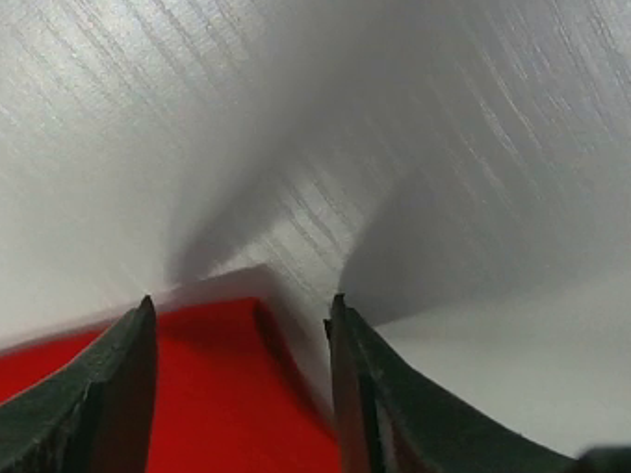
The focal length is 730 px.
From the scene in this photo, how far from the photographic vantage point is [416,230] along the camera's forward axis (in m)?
0.136

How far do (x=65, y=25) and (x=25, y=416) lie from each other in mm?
68

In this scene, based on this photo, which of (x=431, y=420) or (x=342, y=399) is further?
(x=342, y=399)

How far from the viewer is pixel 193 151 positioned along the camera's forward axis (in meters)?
0.134

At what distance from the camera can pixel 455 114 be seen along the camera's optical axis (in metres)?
0.121

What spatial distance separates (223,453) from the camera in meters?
0.177

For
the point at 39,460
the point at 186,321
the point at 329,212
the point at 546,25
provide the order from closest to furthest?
the point at 39,460 < the point at 546,25 < the point at 329,212 < the point at 186,321

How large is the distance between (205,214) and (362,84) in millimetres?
41

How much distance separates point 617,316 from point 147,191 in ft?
0.303

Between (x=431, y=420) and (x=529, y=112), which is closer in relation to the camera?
(x=431, y=420)

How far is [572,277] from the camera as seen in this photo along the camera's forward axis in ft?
0.447

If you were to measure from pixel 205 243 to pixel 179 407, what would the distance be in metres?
0.047

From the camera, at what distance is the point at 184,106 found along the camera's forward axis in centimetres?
12.8

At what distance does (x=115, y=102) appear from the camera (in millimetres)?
130

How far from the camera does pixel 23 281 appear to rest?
16.0 cm

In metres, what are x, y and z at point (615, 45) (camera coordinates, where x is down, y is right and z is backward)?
(-0.029, 0.045, -0.111)

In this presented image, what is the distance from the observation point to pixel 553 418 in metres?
0.158

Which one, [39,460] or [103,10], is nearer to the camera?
[39,460]

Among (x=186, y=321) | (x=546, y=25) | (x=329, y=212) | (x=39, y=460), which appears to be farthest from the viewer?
(x=186, y=321)

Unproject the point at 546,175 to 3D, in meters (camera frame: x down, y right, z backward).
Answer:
(-0.010, 0.039, -0.125)

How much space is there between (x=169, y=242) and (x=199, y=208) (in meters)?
0.011

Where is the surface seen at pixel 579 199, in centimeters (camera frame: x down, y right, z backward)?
(-0.6, 4.5, -12.7)

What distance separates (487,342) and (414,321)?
0.015 metres
